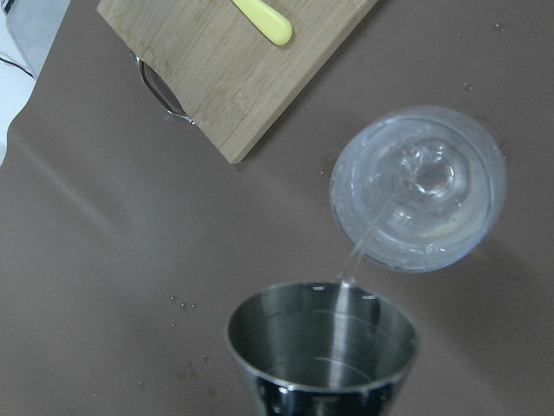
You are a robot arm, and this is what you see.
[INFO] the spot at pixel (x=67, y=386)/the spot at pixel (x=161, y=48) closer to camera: The spot at pixel (x=161, y=48).
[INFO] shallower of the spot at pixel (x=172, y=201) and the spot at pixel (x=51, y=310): The spot at pixel (x=172, y=201).
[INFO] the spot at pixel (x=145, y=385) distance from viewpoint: 54 centimetres.
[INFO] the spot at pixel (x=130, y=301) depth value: 52 centimetres.
